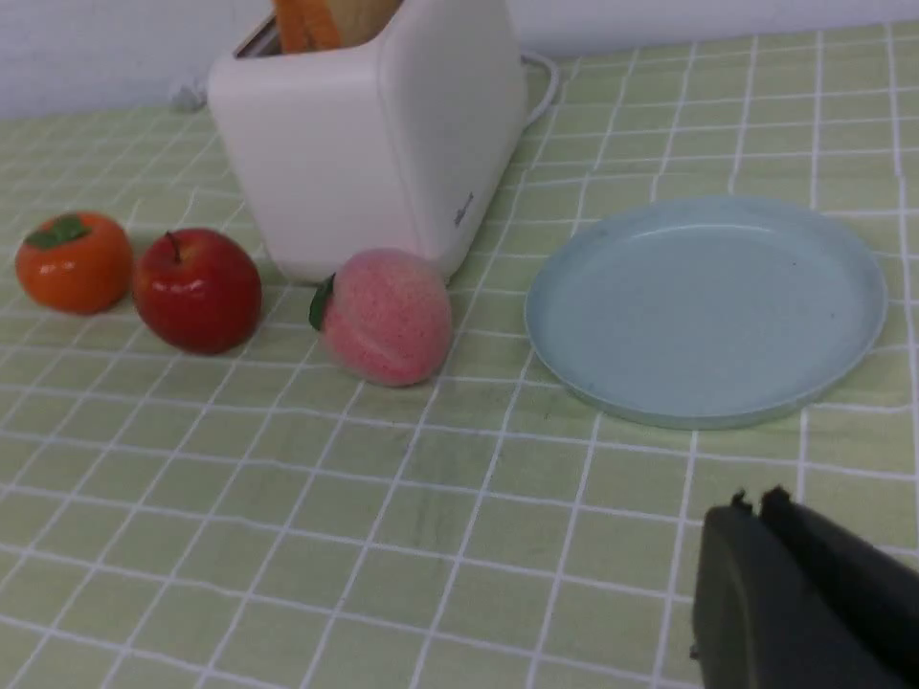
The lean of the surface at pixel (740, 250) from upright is 87 deg.
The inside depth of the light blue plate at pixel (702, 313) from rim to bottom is 1.4 cm.
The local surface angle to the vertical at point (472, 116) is 2 deg.
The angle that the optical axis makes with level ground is 39 deg.
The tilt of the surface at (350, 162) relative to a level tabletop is 88 deg.
